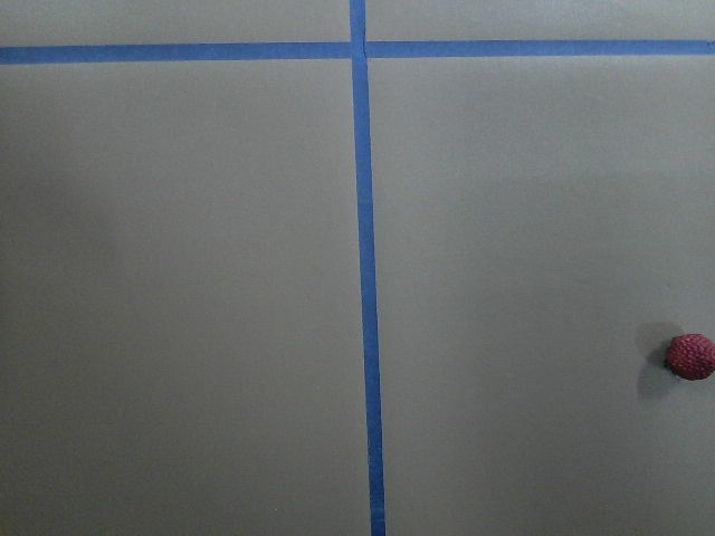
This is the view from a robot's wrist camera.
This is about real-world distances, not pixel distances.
Q1. How far is it from point (268, 98) over to point (688, 232)?
A1. About 292 mm.

Q2. What's the depth of point (694, 217) in this frame?
A2. About 351 mm.

Q3. Estimate, in the real 3D scene, the distance from point (375, 468) to point (423, 37).
A3. About 280 mm.

Q4. Need depth of point (114, 337) from the camera.
A4. About 324 mm.

Q5. How far off is point (688, 232) from whoever took this picture?
A5. About 351 mm.

Q6. Distance of point (268, 98) from the lens?
A6. About 319 mm.

Q7. Need depth of point (423, 37) from the camera.
A7. About 324 mm.

